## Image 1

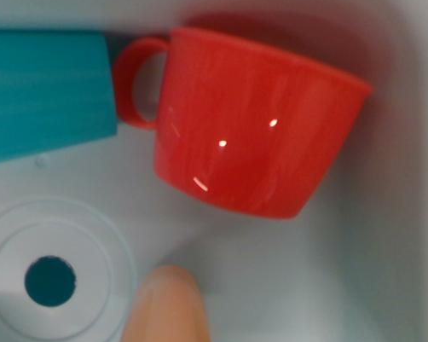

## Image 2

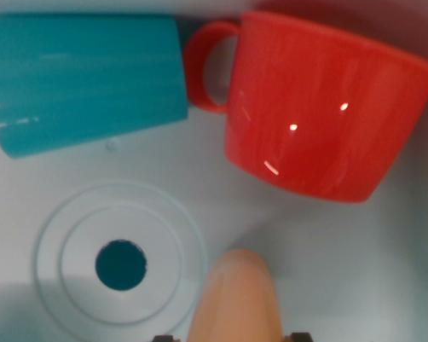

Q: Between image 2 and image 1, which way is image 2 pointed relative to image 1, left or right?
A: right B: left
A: B
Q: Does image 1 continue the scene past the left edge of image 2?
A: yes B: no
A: B
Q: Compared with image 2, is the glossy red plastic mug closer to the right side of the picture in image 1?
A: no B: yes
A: A
